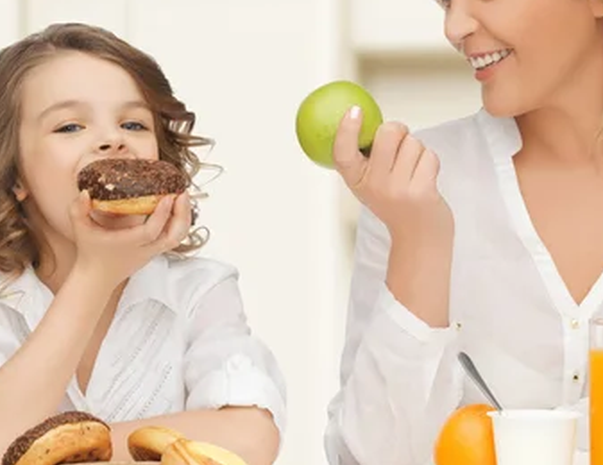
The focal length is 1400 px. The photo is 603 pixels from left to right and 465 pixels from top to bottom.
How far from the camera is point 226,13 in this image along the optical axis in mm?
3875

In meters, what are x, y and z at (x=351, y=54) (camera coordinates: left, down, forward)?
(-0.14, -0.51, 3.99)

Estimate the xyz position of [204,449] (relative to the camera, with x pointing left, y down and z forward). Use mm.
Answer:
(73, 165, 1077)

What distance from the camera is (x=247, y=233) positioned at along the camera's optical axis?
152 inches

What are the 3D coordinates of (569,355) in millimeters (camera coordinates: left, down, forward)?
(-323, 148, 1695)

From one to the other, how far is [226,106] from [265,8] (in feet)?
0.96

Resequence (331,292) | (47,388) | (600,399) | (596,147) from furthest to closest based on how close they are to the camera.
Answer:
1. (331,292)
2. (596,147)
3. (47,388)
4. (600,399)

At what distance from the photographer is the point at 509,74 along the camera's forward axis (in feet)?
5.42

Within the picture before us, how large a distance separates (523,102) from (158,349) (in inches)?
20.6

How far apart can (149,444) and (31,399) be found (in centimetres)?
32

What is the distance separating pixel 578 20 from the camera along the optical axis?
1692 millimetres

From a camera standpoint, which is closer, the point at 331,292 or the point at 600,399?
the point at 600,399

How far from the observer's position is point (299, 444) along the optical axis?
3811 mm

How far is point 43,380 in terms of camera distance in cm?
145

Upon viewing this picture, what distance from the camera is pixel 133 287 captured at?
1.70 metres

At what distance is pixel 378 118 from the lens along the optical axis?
1.50 m

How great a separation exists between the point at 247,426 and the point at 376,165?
31cm

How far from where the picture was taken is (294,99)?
12.6 feet

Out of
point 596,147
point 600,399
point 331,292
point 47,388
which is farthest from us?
point 331,292

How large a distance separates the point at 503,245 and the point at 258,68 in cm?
218

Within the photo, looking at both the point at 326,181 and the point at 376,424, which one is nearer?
the point at 376,424

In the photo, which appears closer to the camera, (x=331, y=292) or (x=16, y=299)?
(x=16, y=299)

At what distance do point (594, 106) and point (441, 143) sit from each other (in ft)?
0.69
